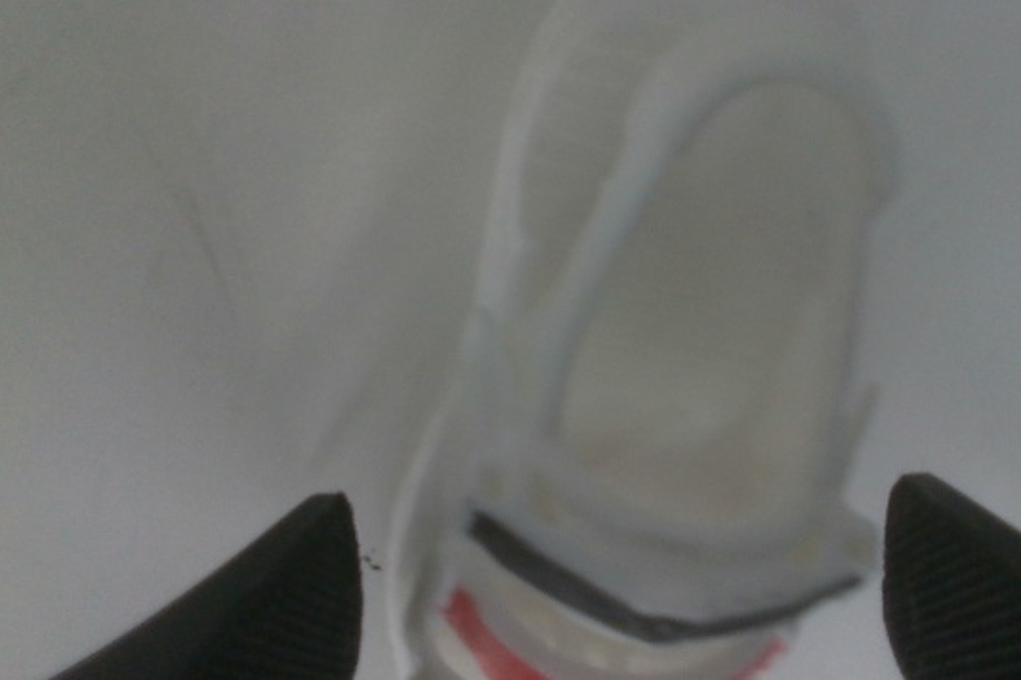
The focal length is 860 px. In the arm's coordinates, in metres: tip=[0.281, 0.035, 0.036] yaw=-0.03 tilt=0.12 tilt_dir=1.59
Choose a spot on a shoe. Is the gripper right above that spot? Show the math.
Shoe: pixel (687, 356)
Going straight down, the gripper lands at: (631, 468)
Offset right in the picture: about 0.009 m
Offset up in the picture: about 0.019 m
Picture right, in the arm's axes = (cos(yaw), sin(yaw)) = (cos(-0.03), sin(-0.03)) = (1.000, -0.030)
Picture up, in the arm's axes = (-sin(yaw), cos(yaw)) = (0.030, 1.000)
Move = offset right * picture right + offset up * picture up = 0.009 * (1.000, -0.030) + 0.019 * (0.030, 1.000) = (0.010, 0.019) m
Goal = tip + move = (0.281, 0.035) + (0.010, 0.019) = (0.291, 0.054) m
Distance to move = sqrt(0.010^2 + 0.019^2) = 0.021 m
Lined up (within 0.02 m)? 0.021 >= 0.02, so no
